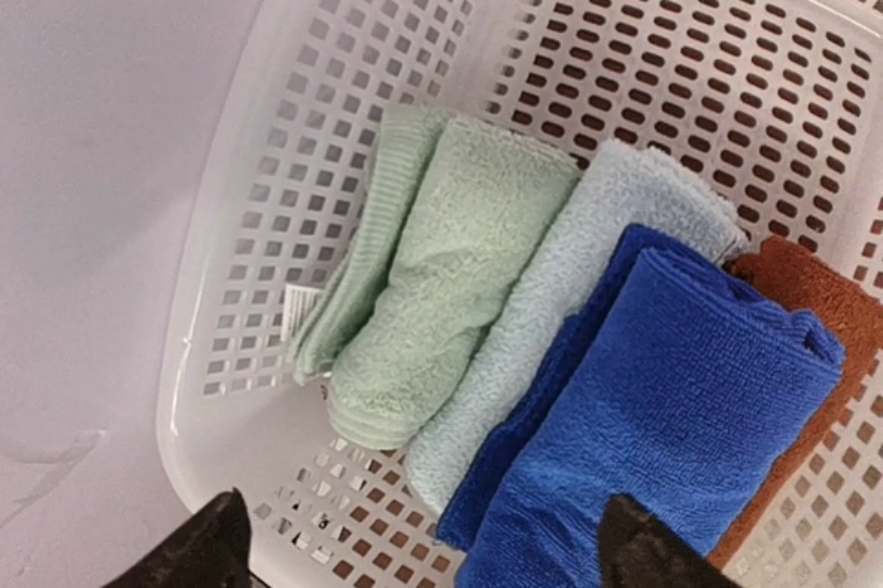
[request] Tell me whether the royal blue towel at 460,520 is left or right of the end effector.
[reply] right
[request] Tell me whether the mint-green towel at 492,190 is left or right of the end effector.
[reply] right
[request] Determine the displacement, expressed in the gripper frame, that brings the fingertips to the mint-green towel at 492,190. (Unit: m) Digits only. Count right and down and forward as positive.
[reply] 0.024, -0.040, 0.103
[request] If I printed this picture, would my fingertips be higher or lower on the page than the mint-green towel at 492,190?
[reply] lower
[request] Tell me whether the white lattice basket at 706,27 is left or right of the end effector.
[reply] right
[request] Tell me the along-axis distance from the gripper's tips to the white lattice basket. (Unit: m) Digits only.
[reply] 0.148
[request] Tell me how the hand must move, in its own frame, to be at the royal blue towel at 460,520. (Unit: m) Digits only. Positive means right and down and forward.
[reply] 0.015, 0.078, 0.060
